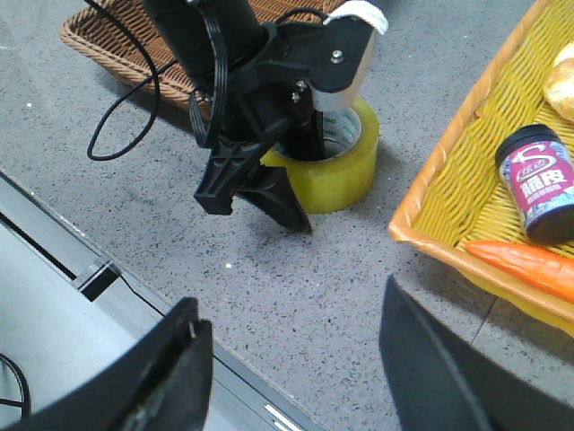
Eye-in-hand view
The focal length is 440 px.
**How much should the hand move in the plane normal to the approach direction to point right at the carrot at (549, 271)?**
164 millimetres right, 68 millimetres down

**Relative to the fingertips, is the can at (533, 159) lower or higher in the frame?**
higher

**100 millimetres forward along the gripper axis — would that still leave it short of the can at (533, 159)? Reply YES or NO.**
YES

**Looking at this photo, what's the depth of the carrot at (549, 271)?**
approx. 283 millimetres

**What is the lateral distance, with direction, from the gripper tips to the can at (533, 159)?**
175 millimetres right

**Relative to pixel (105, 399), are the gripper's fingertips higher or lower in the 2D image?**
higher

